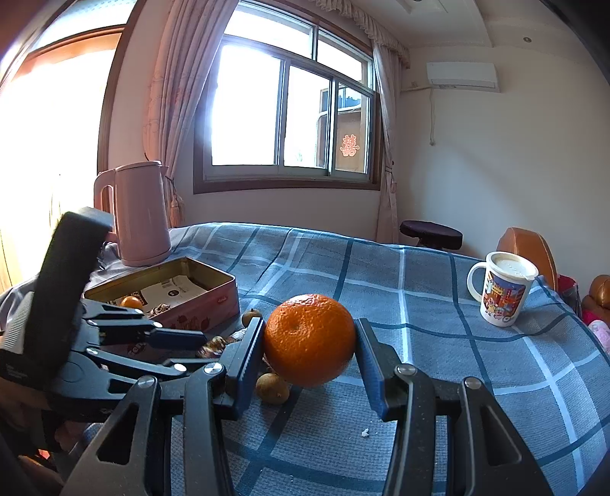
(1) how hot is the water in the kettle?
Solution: Can't tell from a photo.
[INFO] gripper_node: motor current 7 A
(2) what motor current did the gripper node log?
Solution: 7 A
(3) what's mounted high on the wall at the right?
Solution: It's a white air conditioner unit.
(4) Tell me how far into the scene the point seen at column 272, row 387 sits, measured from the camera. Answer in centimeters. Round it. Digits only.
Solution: 17
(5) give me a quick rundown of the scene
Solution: A black gripper has its jaws around an orange fruit over a table with a blue plaid cloth. A pink kettle and an open box are on the left, and a printed mug is on the right. Behind the table there's a bright window with curtains, and an air conditioner on the wall.
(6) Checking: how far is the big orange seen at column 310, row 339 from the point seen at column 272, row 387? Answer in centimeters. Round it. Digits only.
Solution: 10
